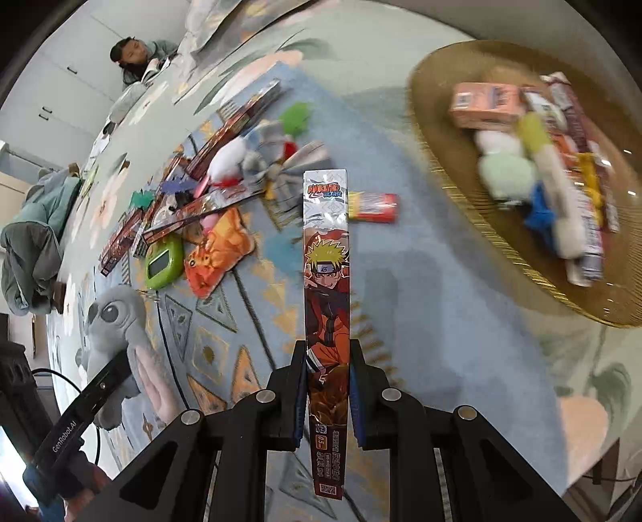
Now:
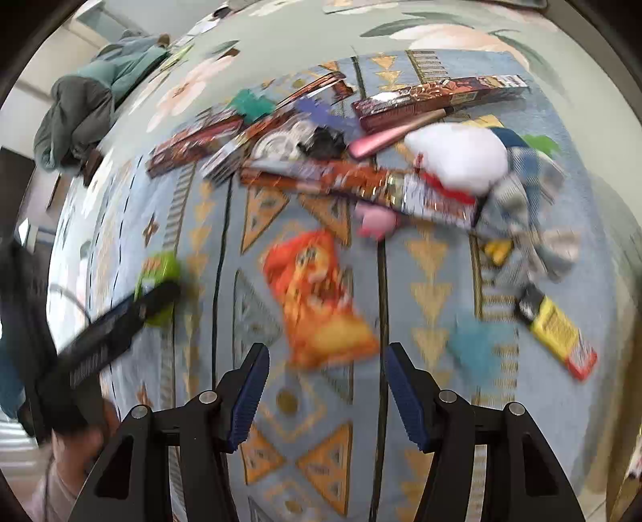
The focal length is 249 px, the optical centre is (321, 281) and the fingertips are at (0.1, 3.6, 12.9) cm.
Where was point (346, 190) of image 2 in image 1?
[190, 217]
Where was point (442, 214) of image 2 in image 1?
[236, 196]
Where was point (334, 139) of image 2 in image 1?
[185, 195]
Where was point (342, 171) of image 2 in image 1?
[184, 208]
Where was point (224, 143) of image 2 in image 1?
[137, 229]
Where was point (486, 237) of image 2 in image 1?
[257, 191]
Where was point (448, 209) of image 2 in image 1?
[237, 192]
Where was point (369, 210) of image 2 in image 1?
[203, 219]
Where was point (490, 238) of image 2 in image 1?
[258, 190]
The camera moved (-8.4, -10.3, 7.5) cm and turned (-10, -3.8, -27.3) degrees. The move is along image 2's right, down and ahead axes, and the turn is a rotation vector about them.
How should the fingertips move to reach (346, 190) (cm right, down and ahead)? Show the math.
Match in image 1: (190, 217)
Lens distortion: too large to triangulate
Depth by eye: about 14.3 cm
Right of the camera: about 1.5 cm
Down from the camera: about -5.5 cm
From the fingertips = (right, down, depth) - fingertips = (1.5, -5.5, 14.3) - (0.1, 3.6, 12.9) = (1.4, -9.1, 1.4) cm
Between the fingers? no
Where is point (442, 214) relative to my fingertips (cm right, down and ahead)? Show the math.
Match in image 1: (236, 196)
Lens distortion: too large to triangulate
Depth by eye: about 12.7 cm
Right of the camera: about 7.0 cm
Down from the camera: about -3.9 cm
From the fingertips = (right, down, depth) - fingertips = (7.0, -3.9, 12.7) - (0.1, 3.6, 12.9) = (6.9, -7.5, -0.2) cm
Between the fingers? no
